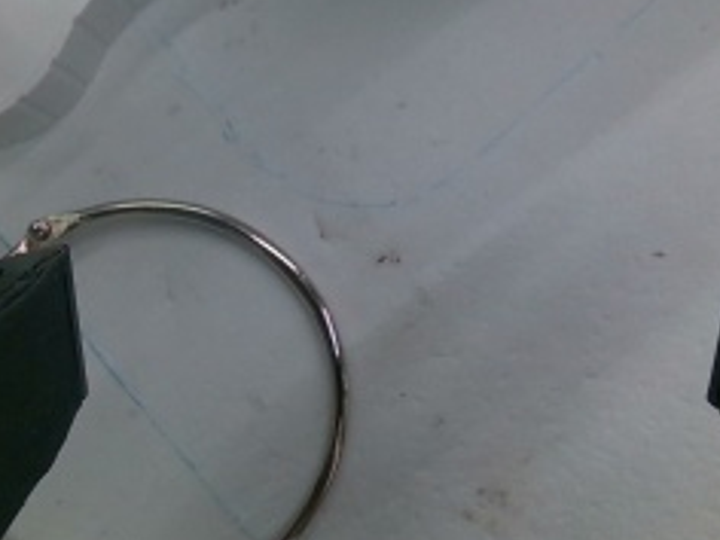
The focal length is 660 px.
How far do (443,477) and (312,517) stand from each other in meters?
0.028

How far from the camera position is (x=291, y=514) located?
140 millimetres

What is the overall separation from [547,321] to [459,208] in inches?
1.18

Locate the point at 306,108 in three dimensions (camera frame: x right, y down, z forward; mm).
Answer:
(-12, -35, 141)

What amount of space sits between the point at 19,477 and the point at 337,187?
0.278 feet

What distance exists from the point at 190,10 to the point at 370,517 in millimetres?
115

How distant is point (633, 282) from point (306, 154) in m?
0.074

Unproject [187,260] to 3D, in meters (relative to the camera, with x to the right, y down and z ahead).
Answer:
(-0.037, -0.002, 0.141)

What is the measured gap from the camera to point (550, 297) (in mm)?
141

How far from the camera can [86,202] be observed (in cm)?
14.1

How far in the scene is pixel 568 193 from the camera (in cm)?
14.2

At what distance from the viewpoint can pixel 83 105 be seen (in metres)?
0.141

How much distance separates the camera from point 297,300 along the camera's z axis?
0.141m

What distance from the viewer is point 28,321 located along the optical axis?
81 mm

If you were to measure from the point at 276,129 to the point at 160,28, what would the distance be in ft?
0.113

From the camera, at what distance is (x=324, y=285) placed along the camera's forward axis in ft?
0.462

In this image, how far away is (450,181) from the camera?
0.464 ft

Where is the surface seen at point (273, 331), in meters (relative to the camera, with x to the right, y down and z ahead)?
(-0.019, 0.013, 0.141)
